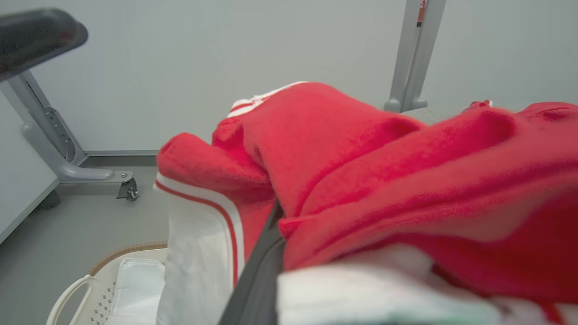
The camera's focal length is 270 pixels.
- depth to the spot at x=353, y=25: 58.4 centimeters
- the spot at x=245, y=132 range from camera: 12.4 centimeters
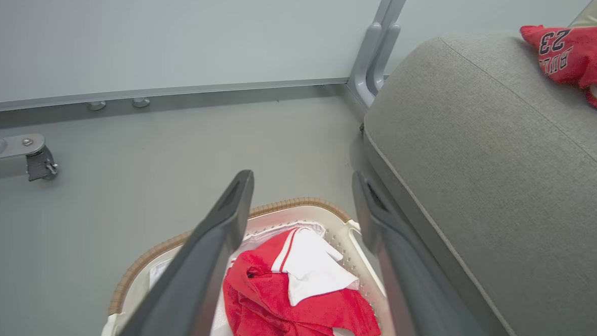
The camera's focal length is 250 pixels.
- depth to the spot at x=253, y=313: 30.2 centimeters
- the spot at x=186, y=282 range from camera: 6.1 centimeters
